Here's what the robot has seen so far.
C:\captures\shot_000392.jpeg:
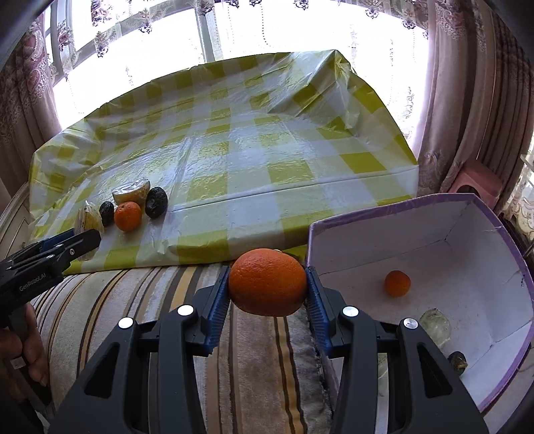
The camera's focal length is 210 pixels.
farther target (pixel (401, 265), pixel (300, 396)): pixel (401, 265)
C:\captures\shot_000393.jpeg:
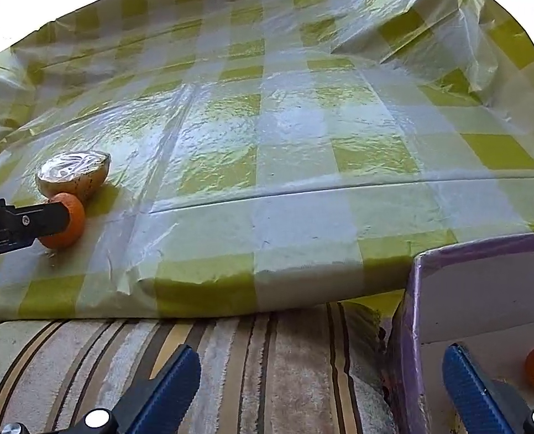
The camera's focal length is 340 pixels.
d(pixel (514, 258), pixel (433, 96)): 21.6 cm
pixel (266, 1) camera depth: 54.3 cm
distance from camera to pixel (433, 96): 31.2 cm
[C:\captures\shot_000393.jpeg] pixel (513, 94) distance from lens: 25.0 cm
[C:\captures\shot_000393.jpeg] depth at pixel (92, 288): 18.6 cm
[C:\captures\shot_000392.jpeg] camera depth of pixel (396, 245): 25.8 cm
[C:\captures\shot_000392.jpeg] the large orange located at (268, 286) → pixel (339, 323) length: 3.9 cm
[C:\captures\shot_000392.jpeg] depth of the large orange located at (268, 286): 9.6 cm
